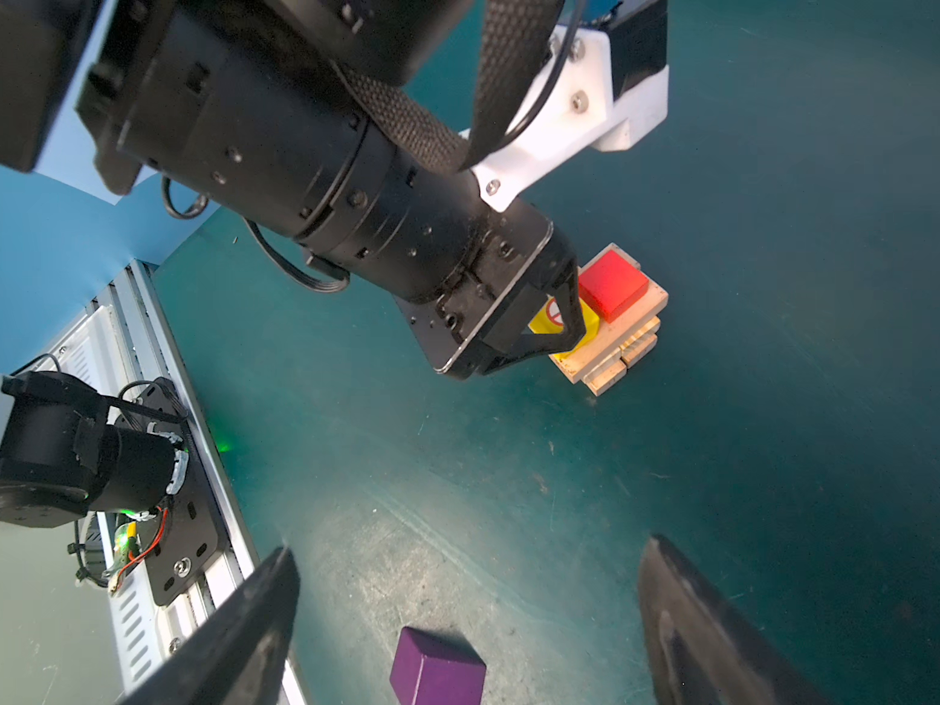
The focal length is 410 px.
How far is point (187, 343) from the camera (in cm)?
45.2
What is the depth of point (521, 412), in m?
0.290
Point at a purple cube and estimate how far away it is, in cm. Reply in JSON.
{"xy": [437, 676], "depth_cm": 22.6}
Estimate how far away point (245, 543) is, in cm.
32.6
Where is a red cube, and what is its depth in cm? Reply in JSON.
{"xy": [615, 283], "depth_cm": 24.2}
